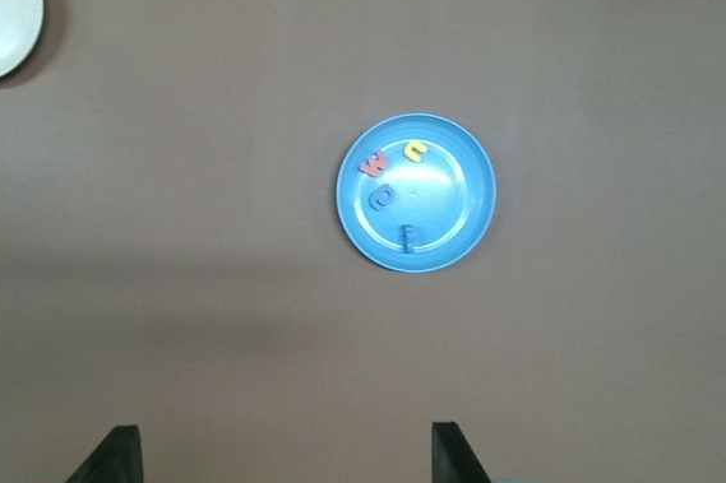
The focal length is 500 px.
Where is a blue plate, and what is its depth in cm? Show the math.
Pixel: (415, 179)
Opposite edges: (337, 193), (495, 193)
Size in the image = 495 - 337 = 158 px
Physical size: about 19.7 cm
Distance = focal length * physical size / size in the image = 500 * 19.7 / 158 = 62.3 cm
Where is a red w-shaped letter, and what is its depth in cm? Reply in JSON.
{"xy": [375, 165], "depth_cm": 62.6}
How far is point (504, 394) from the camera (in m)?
0.662
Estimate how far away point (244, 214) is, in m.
0.646
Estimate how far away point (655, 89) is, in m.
0.614
